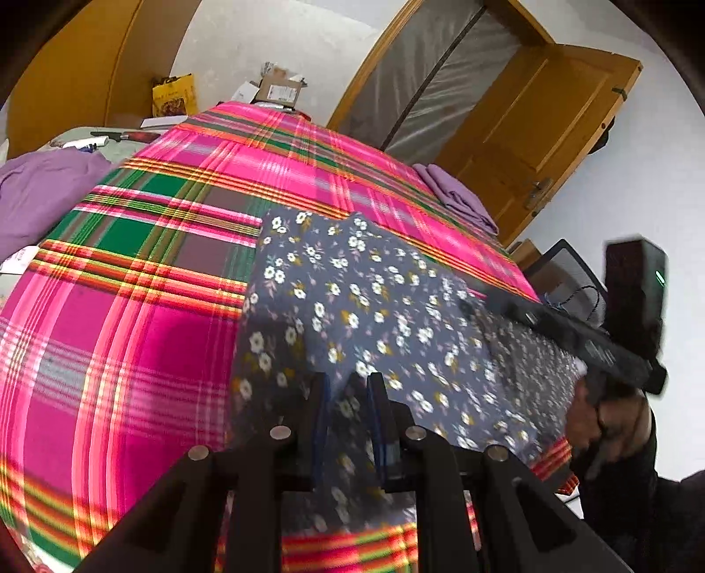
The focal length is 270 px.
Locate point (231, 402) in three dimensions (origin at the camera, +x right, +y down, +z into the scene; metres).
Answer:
(-0.051, 0.041, 0.105)

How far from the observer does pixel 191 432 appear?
9.6 centimetres

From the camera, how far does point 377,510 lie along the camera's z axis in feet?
0.34

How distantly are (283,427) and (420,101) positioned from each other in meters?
1.95

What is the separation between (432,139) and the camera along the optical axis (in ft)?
5.20

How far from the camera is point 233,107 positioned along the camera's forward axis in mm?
437

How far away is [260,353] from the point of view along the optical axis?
12.4 centimetres

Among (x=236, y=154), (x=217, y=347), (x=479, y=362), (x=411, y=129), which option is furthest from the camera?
(x=411, y=129)

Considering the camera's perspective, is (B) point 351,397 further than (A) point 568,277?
No

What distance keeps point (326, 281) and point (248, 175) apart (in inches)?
7.38

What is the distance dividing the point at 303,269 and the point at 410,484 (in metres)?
0.14

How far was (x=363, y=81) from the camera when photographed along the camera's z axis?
3.659 feet

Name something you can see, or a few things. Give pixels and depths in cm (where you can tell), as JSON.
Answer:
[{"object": "floral garment", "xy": [353, 308], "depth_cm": 17.1}, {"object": "folded purple cloth", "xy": [458, 199], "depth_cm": 58.3}, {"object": "looser purple cloth", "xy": [44, 193]}, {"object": "plaid-covered bed", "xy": [132, 352], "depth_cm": 10.2}]

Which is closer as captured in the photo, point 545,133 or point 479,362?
point 479,362

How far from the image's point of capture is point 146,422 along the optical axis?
8.8 cm

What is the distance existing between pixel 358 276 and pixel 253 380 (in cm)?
10.5

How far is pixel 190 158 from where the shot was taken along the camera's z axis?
0.23 meters

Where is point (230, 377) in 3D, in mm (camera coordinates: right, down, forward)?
(-54, 31, 111)
